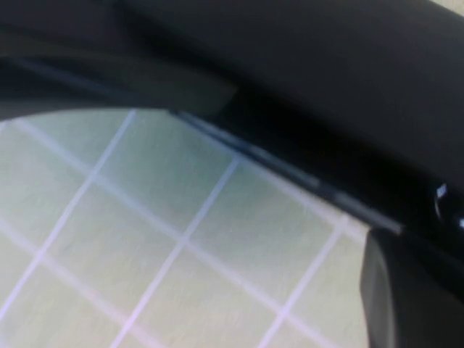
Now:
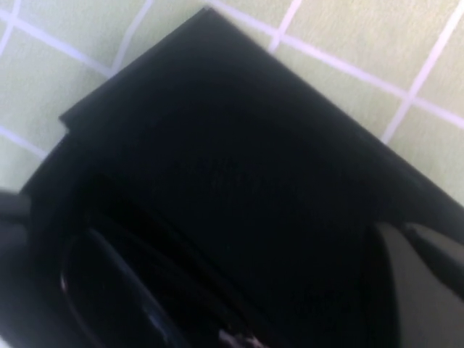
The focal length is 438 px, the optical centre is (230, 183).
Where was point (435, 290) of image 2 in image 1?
on the gripper
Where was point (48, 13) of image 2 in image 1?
out of view
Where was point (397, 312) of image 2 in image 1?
on the gripper
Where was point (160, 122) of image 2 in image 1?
out of view
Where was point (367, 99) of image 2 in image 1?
out of view
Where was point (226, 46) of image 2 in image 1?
out of view
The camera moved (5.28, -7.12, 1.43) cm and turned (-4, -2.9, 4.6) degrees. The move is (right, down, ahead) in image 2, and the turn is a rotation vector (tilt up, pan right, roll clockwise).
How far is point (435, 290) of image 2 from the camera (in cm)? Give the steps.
Match in image 1: it moves with the camera, so can't triangulate
Estimated depth ≈ 8.1 cm
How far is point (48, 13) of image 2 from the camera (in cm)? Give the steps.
Match in image 1: out of view, so can't triangulate
Estimated depth ≈ 16.3 cm
